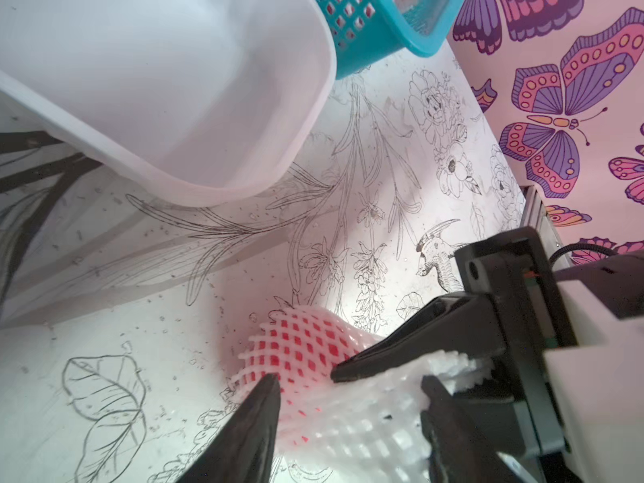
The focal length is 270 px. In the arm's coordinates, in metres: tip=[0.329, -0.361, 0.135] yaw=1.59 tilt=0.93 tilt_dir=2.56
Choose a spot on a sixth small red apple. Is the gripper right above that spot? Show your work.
Sixth small red apple: pixel (296, 351)
Going straight down, the gripper lands at: (267, 358)
Error right in the image ~ 0.011 m
Error up in the image ~ 0.005 m
Image right, in the arm's axes = (cos(yaw), sin(yaw)) = (cos(1.59), sin(1.59)) = (-0.019, 1.000)
Image up, in the arm's axes = (-sin(yaw), cos(yaw)) = (-1.000, -0.019)
Move = error right * image right + error up * image up = 0.011 * (-0.019, 1.000) + 0.005 * (-1.000, -0.019) = (-0.005, 0.011) m
Target = tip + move = (0.329, -0.361) + (-0.005, 0.011) = (0.324, -0.350) m
Length of the move = sqrt((-0.005)**2 + 0.011**2) = 0.012 m
Lined up (within 0.02 m)? 0.012 < 0.02, so yes
